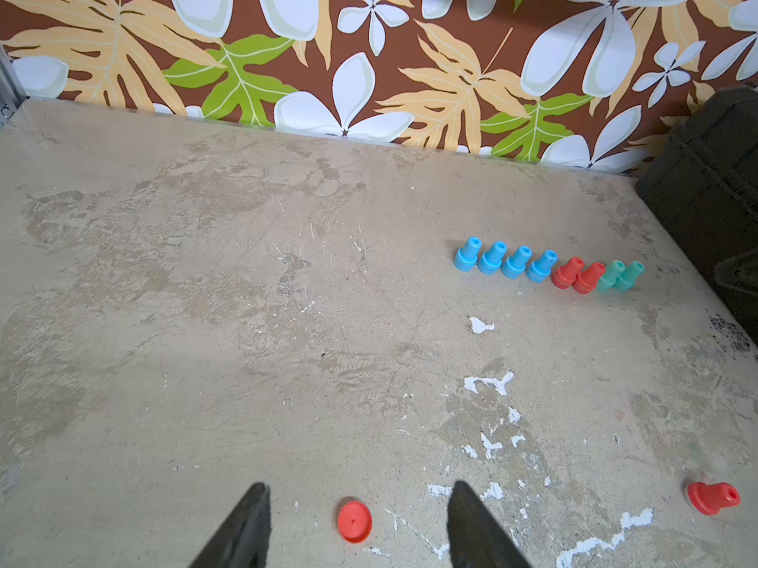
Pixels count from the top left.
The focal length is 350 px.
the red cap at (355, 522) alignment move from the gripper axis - left 0.2 in and down 6.8 in
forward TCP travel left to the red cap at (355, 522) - 4.2 in
